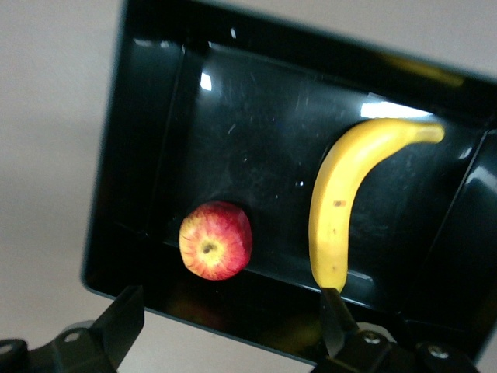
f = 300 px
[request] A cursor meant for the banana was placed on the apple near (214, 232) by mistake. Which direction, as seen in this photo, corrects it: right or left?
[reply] Right.
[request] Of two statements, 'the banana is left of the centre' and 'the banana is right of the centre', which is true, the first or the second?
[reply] The second.
